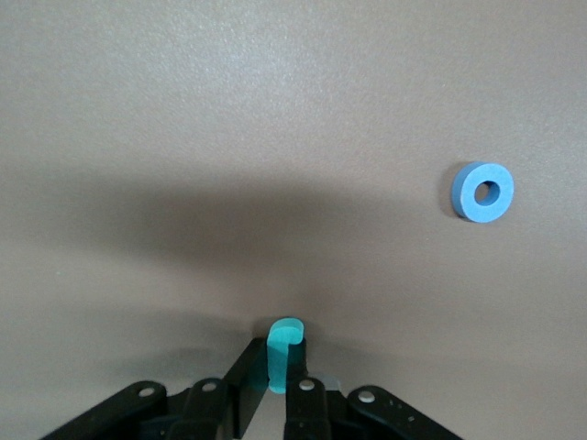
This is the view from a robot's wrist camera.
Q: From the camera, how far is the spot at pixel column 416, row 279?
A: 16.0 centimetres
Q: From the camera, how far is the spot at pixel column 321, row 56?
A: 13.2 centimetres
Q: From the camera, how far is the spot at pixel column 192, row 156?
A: 13.3 centimetres
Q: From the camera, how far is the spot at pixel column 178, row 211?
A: 13.7 centimetres
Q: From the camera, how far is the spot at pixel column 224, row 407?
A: 10.3 centimetres
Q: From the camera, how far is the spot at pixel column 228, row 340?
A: 15.3 centimetres
